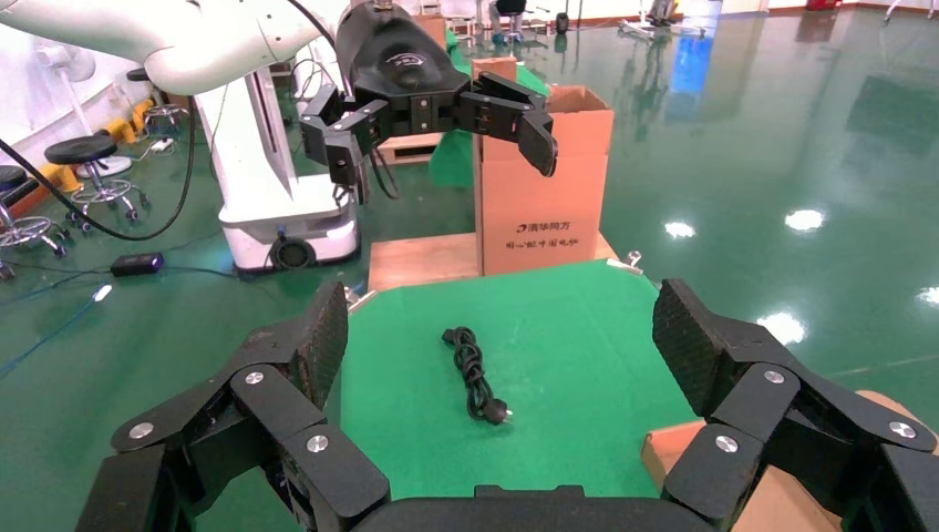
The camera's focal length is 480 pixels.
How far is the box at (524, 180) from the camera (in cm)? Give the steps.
Physical size ≈ 41.4 cm
Edge pixels: (475, 182), (605, 177)
Apparent size = √((605 − 475)² + (182 − 177)²) = 130 px
Depth = focal length × physical size ÷ apparent size = 480 × 41.4 ÷ 130 = 152.9 cm
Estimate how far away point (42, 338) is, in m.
1.912
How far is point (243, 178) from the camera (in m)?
2.122
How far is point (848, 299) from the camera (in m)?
1.712
